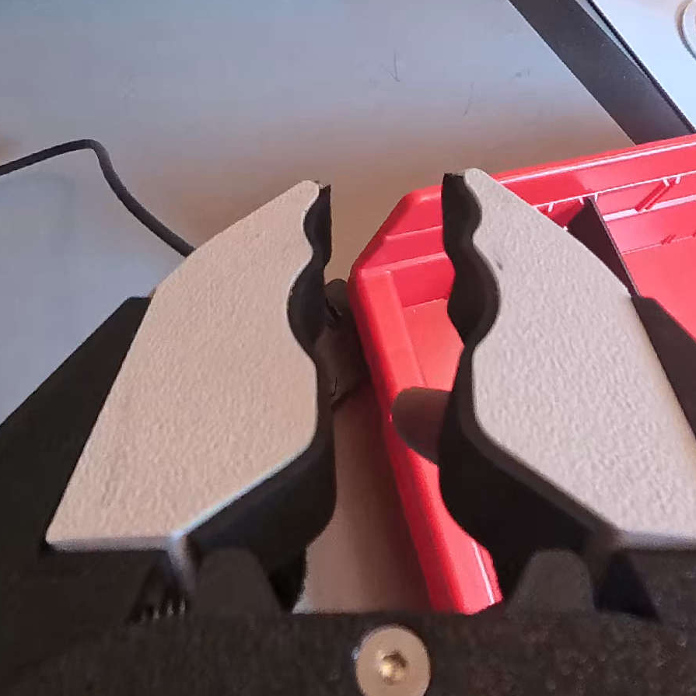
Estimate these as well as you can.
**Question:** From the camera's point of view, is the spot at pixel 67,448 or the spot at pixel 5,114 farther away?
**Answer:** The spot at pixel 5,114

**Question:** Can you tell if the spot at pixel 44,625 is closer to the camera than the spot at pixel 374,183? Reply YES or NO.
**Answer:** YES

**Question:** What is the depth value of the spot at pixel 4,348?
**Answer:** 291 millimetres

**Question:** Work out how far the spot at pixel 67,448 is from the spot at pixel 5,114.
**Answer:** 311 millimetres

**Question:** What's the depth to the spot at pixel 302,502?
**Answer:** 78 millimetres

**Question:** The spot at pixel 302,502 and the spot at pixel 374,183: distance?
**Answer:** 281 millimetres

